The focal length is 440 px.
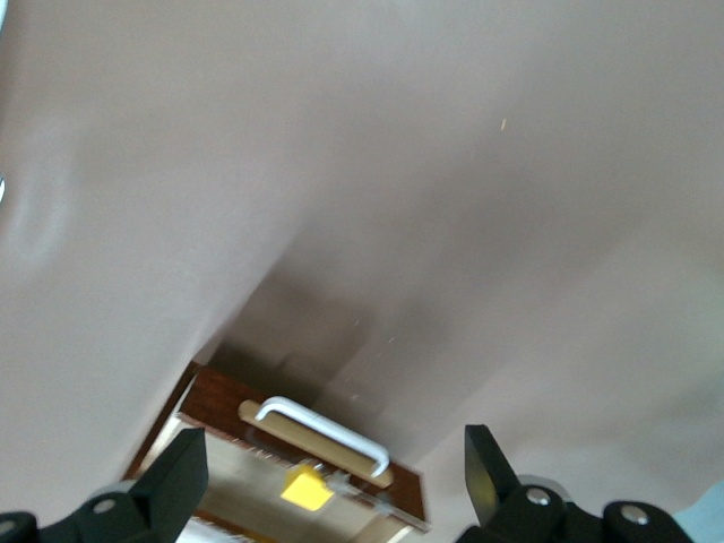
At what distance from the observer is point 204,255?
1.856 ft

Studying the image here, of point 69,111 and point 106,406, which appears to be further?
point 106,406

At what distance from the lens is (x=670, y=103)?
463 mm

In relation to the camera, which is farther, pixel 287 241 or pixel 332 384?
pixel 332 384

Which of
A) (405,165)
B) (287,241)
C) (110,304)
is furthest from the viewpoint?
(110,304)

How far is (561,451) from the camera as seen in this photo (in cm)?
71.7

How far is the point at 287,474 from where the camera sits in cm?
53.8

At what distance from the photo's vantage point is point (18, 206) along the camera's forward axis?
0.540 meters

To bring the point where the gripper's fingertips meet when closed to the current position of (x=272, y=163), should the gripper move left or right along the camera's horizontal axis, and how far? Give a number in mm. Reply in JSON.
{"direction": "left", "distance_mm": 97}

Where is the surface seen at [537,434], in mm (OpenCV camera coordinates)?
(278, 260, 699)

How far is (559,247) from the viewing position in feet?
1.789

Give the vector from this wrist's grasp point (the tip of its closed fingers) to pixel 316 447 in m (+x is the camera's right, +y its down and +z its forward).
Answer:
(-0.046, 0.142, 0.342)

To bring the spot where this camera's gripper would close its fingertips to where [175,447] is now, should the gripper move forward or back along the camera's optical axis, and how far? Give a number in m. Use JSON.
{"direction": "back", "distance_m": 0.031}

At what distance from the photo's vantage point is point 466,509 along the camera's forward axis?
2.607 feet

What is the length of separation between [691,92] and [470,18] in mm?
249

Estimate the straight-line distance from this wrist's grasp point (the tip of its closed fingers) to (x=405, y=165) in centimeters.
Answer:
39.1

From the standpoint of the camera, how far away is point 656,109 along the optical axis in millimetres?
466

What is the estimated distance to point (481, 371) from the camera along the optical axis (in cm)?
64.1

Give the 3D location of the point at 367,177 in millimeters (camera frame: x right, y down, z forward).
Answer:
(3, -112, 511)

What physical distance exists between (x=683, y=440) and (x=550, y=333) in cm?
32.7

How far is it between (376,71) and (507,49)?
5.35 inches

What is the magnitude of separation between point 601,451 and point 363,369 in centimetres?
42.5

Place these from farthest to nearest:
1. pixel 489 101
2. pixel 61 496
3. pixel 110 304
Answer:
pixel 61 496 → pixel 110 304 → pixel 489 101

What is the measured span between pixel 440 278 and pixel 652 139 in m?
0.284

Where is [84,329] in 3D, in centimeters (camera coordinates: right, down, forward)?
(-40.6, 8.2, 62.7)

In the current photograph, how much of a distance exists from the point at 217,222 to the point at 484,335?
38.7 centimetres
